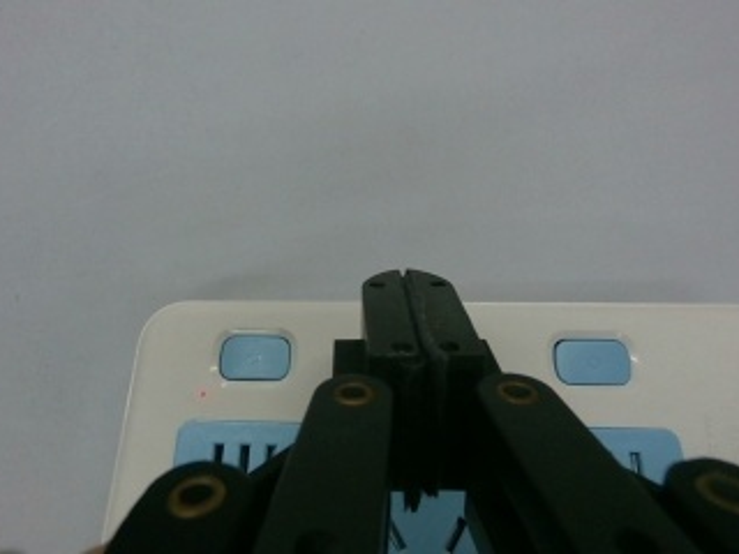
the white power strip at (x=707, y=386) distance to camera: 11.9 centimeters
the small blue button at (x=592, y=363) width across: 1.1 centimeters
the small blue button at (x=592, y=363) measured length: 1.8 centimeters
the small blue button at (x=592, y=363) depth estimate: 12.2 centimeters
